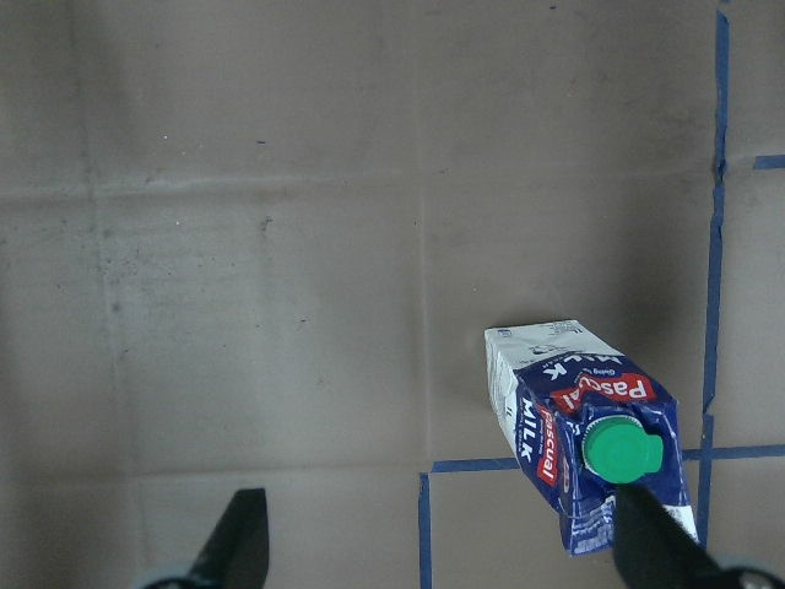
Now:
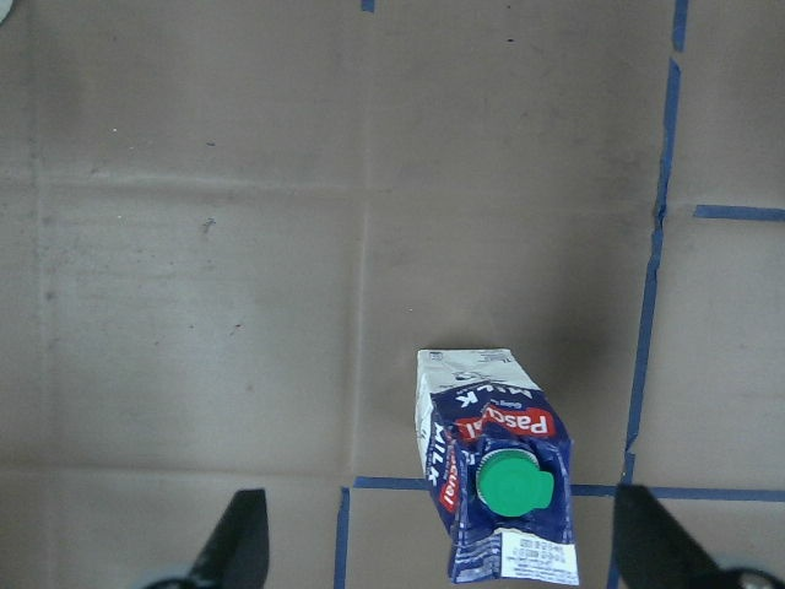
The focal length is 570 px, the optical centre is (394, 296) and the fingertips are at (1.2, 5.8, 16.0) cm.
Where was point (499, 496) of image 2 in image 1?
[608, 464]
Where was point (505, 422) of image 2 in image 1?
[603, 390]
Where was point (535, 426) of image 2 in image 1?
[633, 391]
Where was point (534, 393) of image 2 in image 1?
[622, 359]
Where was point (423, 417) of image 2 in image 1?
[506, 395]
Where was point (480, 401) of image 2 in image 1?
[570, 372]
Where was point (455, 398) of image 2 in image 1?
[542, 371]
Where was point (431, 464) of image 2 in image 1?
[522, 440]
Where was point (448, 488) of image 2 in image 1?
[546, 463]
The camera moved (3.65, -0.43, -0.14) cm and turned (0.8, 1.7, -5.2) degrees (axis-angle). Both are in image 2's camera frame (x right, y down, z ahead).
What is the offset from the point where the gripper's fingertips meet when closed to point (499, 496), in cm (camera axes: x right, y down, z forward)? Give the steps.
Same point in image 1: (608, 464)
Lens distortion: small
Corrected for the turn = (608, 464) rotated by (-0.8, -1.7, 5.2) degrees = (574, 489)
Shift in x = 574 − 499 = 75 px
Pixels from centre = 574 − 394 = 180 px
Depth = (focal length × move right − pixels from centre × move ahead) ÷ shift = (570 × 3.65 − 180 × (-0.14)) ÷ 75 = (2080.5 − (-25.2)) ÷ 75 = 2105.7 ÷ 75 = 28.1 cm
Right of the camera = (x − centre x) × depth ÷ focal length = (499 − 394) × 28.1 ÷ 570 = 5.2 cm
Down from the camera = (y − centre y) × depth ÷ focal length = (496 − 296) × 28.1 ÷ 570 = 9.9 cm
Offset = (right, down, depth) − fingertips = (5.2, 9.9, 28.1) − (1.2, 5.8, 16.0) = (4.0, 4.1, 12.1) cm
Between the fingers? no
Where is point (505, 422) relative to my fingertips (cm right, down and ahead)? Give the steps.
Same point in image 1: (603, 390)
Lens distortion: small
Corrected for the turn = (603, 390) rotated by (-0.8, -1.7, 5.2) degrees = (575, 415)
Shift in x = 575 − 505 = 70 px
Pixels from centre = 575 − 394 = 181 px
Depth = (focal length × move right − pixels from centre × move ahead) ÷ shift = (570 × 3.65 − 181 × (-0.14)) ÷ 70 = (2080.5 − (-25.34)) ÷ 70 = 2105.84 ÷ 70 = 30.1 cm
Right of the camera = (x − centre x) × depth ÷ focal length = (505 − 394) × 30.1 ÷ 570 = 5.9 cm
Down from the camera = (y − centre y) × depth ÷ focal length = (422 − 296) × 30.1 ÷ 570 = 6.7 cm
Offset = (right, down, depth) − fingertips = (5.9, 6.7, 30.1) − (1.2, 5.8, 16.0) = (4.7, 0.9, 14.1) cm
Between the fingers? no
